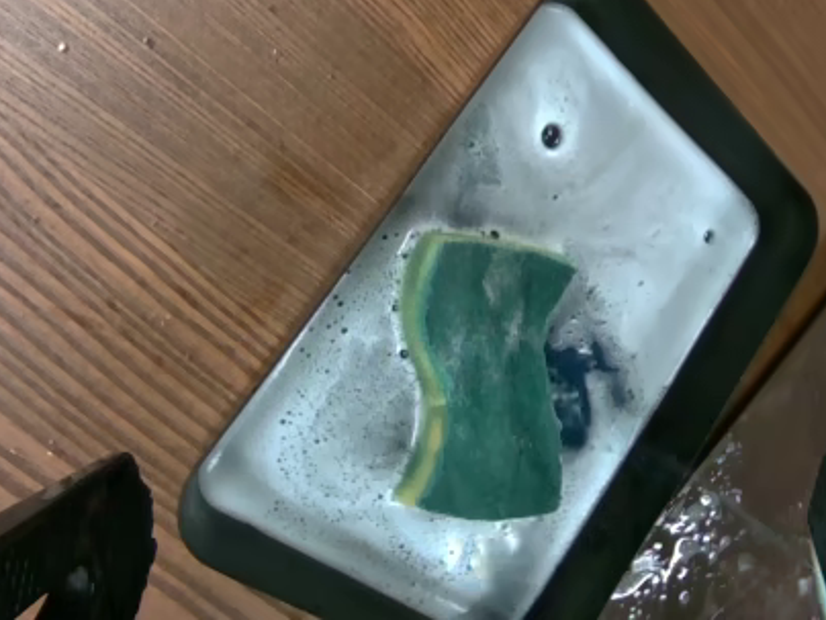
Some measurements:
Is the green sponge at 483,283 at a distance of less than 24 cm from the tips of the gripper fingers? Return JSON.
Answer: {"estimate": true}
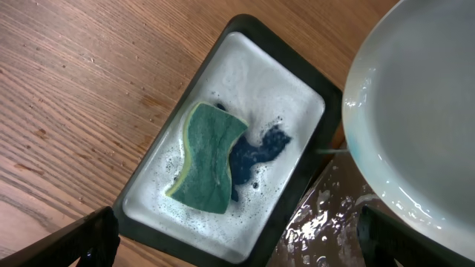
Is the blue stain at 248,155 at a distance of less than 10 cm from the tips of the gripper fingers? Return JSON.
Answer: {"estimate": false}
